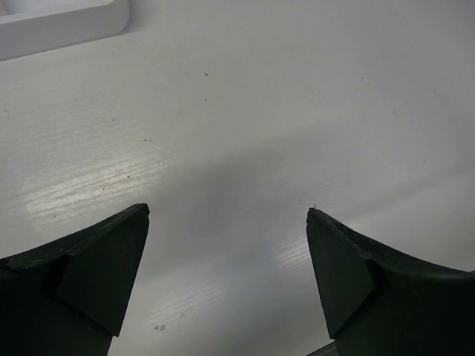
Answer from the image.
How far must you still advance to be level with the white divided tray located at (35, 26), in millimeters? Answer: It's 125 mm.
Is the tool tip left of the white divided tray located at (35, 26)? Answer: No
